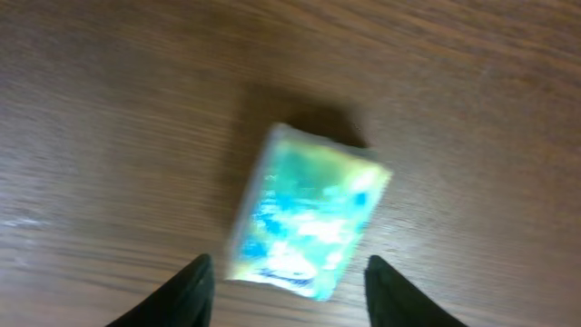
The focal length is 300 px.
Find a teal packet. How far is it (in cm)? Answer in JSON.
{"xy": [320, 181], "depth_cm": 11.4}
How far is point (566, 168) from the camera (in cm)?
16.1
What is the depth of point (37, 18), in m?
0.118
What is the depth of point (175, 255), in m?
0.162
